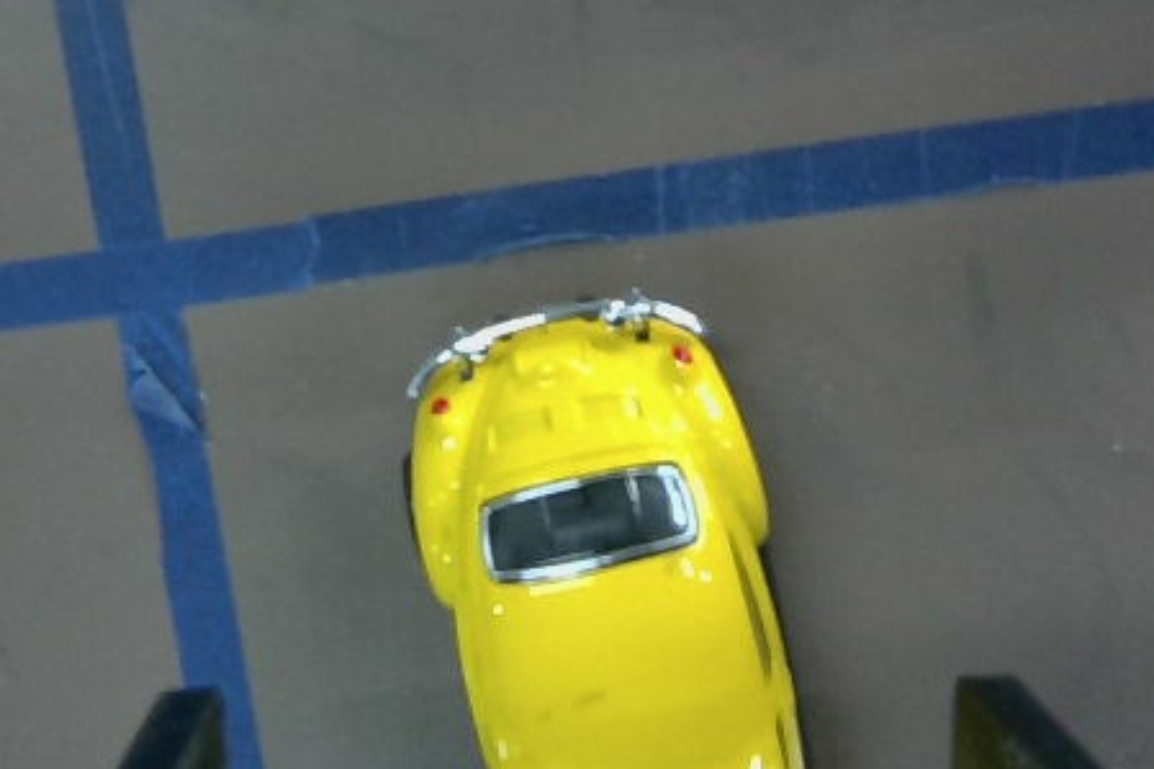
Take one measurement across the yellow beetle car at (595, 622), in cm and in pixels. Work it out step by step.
True size ≈ 4.0 cm
Opposite edges: (461, 652), (767, 584)
Apparent size = √((767 − 461)² + (652 − 584)²) = 313 px
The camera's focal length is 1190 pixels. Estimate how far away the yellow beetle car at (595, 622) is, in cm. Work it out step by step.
Depth = focal length × true size ÷ apparent size = 1190 × 4.0 ÷ 313 = 15.2 cm
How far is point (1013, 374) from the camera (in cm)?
17.2
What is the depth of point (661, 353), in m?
0.160
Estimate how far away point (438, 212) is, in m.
0.173
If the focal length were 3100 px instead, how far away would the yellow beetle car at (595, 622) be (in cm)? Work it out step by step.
Depth = focal length × true size ÷ apparent size = 3100 × 4.0 ÷ 313 = 39.6 cm
